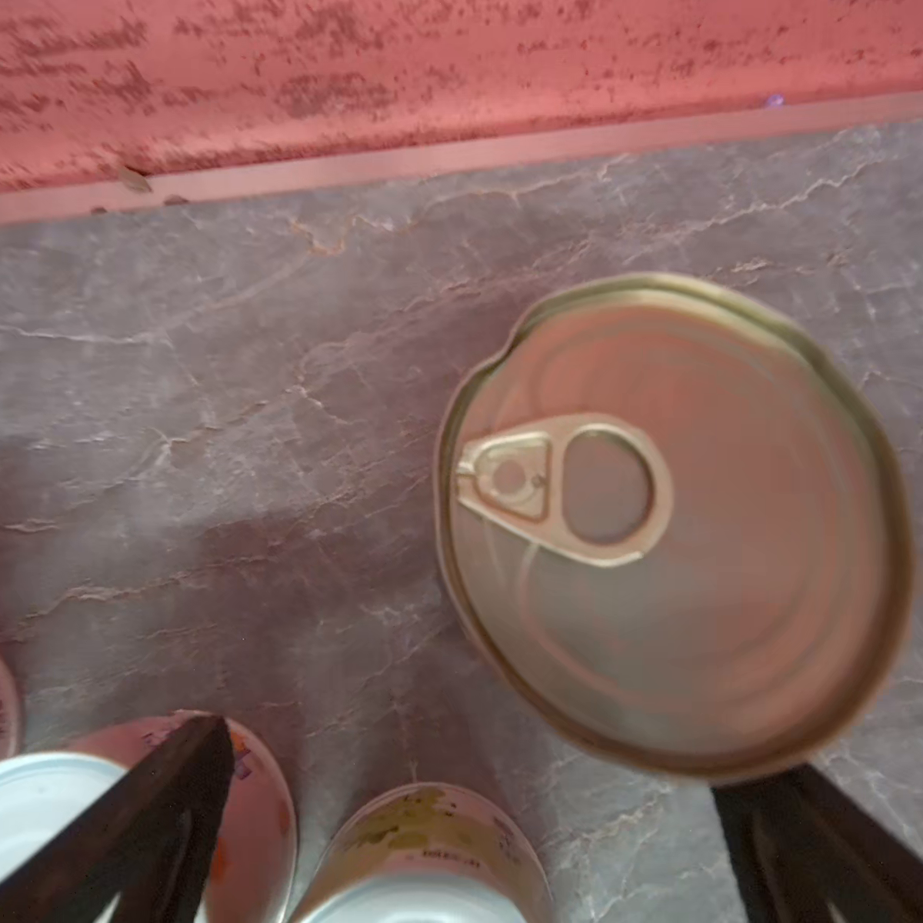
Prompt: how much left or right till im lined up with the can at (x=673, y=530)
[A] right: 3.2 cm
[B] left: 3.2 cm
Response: [A] right: 3.2 cm

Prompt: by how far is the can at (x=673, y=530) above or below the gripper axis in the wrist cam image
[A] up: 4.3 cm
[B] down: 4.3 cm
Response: [A] up: 4.3 cm

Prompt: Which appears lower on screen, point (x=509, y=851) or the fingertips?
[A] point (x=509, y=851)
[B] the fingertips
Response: [A] point (x=509, y=851)

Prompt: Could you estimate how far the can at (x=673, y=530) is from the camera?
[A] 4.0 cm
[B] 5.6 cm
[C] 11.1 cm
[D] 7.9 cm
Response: [D] 7.9 cm

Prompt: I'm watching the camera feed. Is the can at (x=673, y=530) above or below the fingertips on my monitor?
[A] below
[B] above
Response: [B] above

